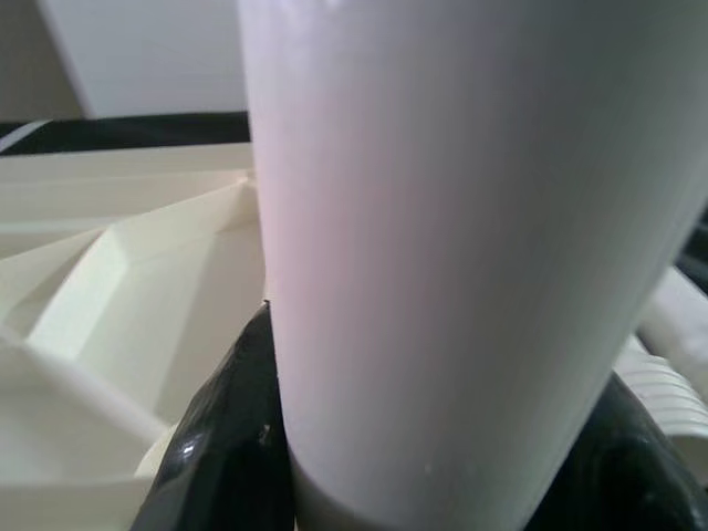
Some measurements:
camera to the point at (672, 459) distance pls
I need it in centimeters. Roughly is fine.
6 cm
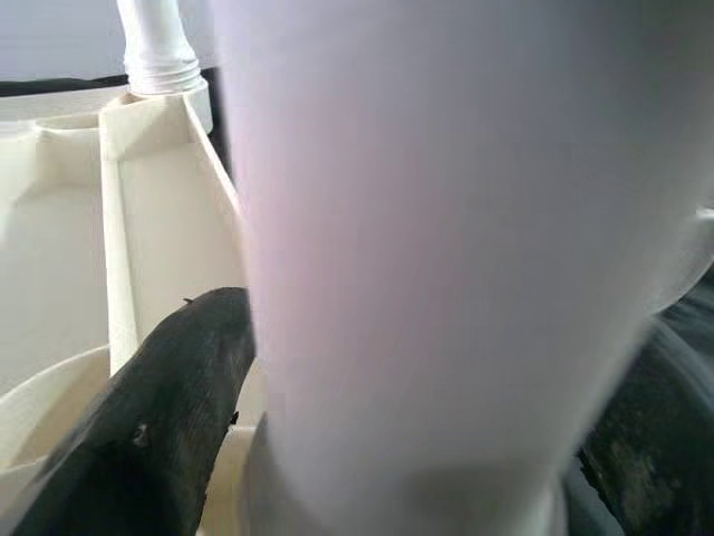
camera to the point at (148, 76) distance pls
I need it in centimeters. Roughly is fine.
30 cm
